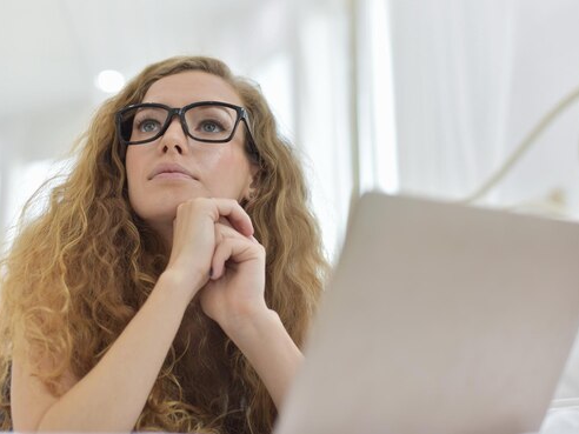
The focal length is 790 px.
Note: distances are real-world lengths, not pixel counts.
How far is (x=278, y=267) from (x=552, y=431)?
575 mm

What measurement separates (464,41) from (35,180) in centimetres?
261

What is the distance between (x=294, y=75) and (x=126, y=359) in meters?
2.41

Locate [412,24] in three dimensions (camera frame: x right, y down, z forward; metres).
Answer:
(0.39, -0.61, 2.51)

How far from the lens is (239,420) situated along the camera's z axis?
3.75 ft

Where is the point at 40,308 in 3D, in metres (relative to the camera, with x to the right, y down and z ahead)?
(-0.32, 0.12, 1.04)

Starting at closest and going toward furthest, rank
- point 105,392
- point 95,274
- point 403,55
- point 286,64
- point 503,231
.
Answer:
point 503,231 → point 105,392 → point 95,274 → point 403,55 → point 286,64

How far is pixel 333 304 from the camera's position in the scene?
0.56 meters

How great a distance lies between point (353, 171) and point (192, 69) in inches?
62.0

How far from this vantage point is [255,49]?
133 inches

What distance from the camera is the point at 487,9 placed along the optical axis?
2.16 meters

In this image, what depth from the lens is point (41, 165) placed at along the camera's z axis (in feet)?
13.9

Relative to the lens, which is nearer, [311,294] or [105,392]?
[105,392]

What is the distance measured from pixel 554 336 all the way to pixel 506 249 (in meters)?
0.13

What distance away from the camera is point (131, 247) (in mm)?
1180

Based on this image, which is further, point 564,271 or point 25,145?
point 25,145

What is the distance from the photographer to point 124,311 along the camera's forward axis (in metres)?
1.12

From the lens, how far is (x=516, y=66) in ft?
6.79

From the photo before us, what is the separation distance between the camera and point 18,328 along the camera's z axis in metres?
1.01

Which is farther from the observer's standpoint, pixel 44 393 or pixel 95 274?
pixel 95 274

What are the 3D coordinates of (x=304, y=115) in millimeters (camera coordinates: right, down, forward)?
(58, -396, 3107)

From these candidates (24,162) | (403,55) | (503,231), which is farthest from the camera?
(24,162)

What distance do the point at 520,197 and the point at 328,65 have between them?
4.12 ft
